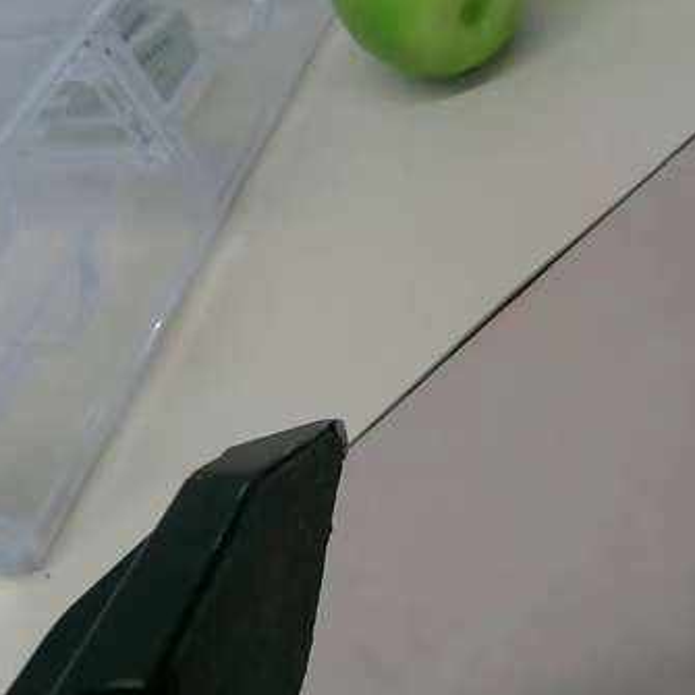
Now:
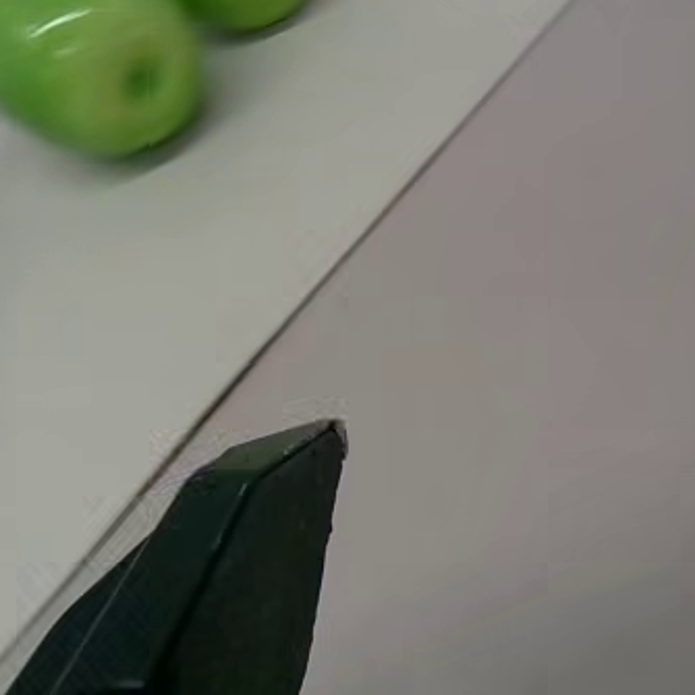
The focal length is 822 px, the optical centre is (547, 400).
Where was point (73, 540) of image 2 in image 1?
[365, 403]
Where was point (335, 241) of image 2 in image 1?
[624, 179]
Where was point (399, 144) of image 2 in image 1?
[694, 97]
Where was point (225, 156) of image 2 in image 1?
[528, 89]
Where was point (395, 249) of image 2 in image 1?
[680, 195]
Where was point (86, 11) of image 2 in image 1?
out of view
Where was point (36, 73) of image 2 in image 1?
out of view
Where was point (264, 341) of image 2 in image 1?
[549, 260]
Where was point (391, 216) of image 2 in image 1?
[679, 163]
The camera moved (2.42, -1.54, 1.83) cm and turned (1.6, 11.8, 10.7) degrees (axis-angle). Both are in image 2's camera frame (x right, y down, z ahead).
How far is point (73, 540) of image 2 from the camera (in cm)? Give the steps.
Match in image 1: (365, 403)
Lens distortion: too large to triangulate
Depth ≈ 22.7 cm
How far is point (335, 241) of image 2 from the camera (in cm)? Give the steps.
Match in image 1: (624, 179)
Lens distortion: small
Without the rotation = (624, 179) rotated by (-1.6, -11.8, -10.7) degrees = (415, 207)
Shift in x = 415 − 335 = 80 px
Pixels from centre = 415 − 547 = -132 px
Depth = (focal length × move right − pixels from centre × move ahead) / shift = (822 × 2.42 − (-132) × 1.83) / 80 = (1989.24 − (-241.56)) / 80 = 2230.8 / 80 = 27.9 cm
